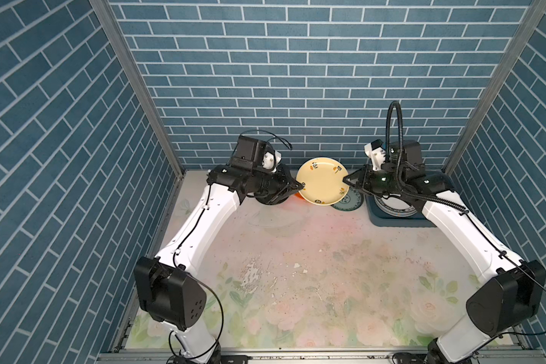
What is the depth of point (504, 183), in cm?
93.3
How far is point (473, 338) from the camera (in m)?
0.544
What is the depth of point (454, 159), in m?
1.204
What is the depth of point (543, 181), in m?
0.776
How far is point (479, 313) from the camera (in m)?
0.483
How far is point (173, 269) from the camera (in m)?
0.452
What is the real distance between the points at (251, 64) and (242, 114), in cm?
20.5
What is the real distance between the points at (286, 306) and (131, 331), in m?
0.456
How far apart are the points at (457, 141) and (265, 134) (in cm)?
79.4
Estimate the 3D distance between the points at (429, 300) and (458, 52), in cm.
79.7
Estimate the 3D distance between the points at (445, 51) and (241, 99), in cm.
69.6
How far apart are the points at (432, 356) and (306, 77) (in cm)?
88.6
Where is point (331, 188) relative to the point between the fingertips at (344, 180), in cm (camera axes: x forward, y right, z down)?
0.0, -3.7, 2.4
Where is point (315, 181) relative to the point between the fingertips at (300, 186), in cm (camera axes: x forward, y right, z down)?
0.8, 4.4, -1.6
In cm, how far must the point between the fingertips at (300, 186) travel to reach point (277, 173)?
10.1
